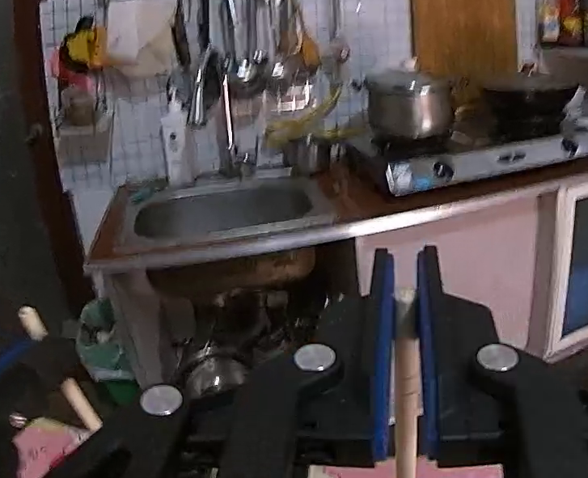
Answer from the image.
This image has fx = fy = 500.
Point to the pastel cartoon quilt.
I don't see any pastel cartoon quilt in this image.
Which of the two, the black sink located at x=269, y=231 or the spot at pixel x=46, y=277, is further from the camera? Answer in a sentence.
I can't answer that: there isn't a black sink in the photo.
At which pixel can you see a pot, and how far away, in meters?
x=409, y=102, 1.22 m
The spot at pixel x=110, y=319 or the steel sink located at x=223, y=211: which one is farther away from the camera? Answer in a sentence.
When the spot at pixel x=110, y=319 and the steel sink located at x=223, y=211 are compared by camera distance, the farther is the spot at pixel x=110, y=319.
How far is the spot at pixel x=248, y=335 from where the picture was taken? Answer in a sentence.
The range from the camera to the spot at pixel x=248, y=335 is 1.50 m.
